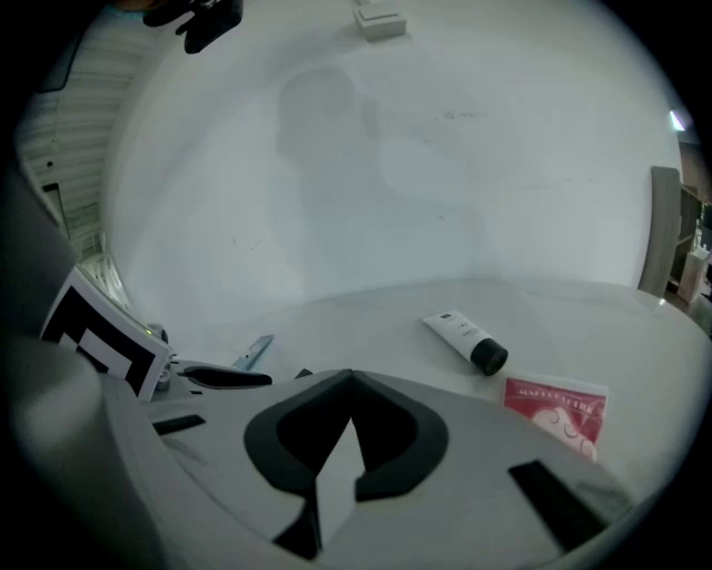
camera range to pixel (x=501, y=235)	258 mm
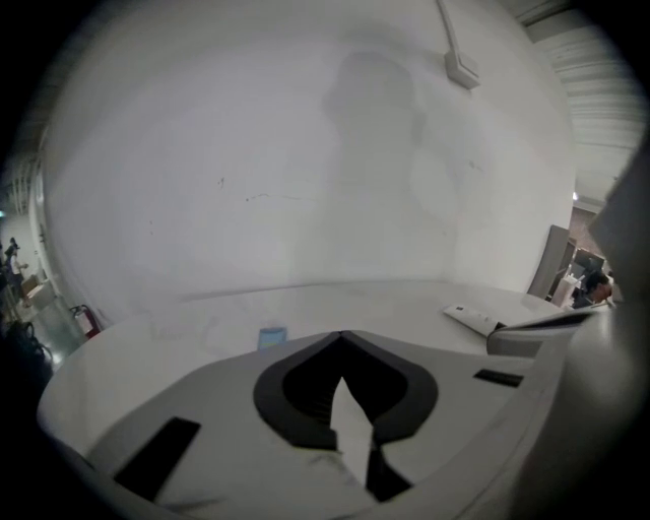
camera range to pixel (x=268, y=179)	245 mm
